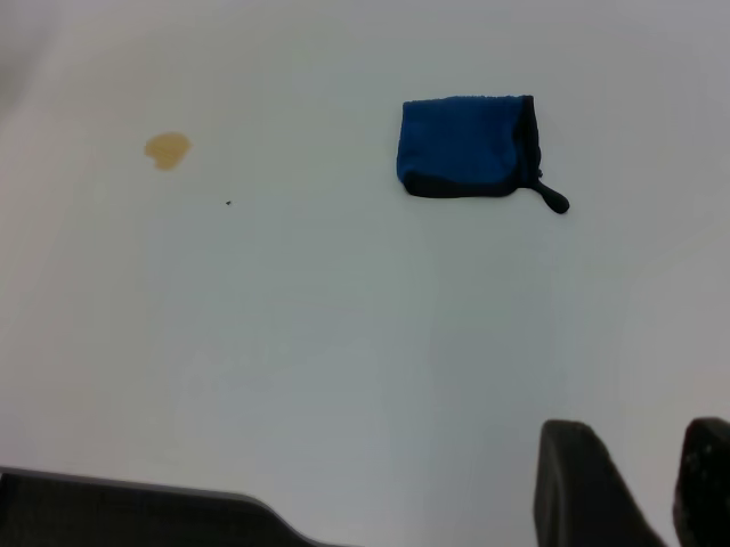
Prompt: Need depth of the blue rag at x=464, y=145 from the camera.
Response: About 62.2 cm

Prompt: The surface at x=281, y=331 and the tea stain at x=165, y=149: how much farther off is the second one?
Response: About 10.3 cm

Prompt: Estimate the distance between the camera and the surface at x=331, y=54.
Response: About 70.4 cm

Prompt: how far is the blue rag at x=464, y=145 from the tea stain at x=165, y=149 in real life
Response: About 27.1 cm

Prompt: Nearer to camera: the surface at x=354, y=383, or the surface at x=676, y=76?
Response: The surface at x=354, y=383

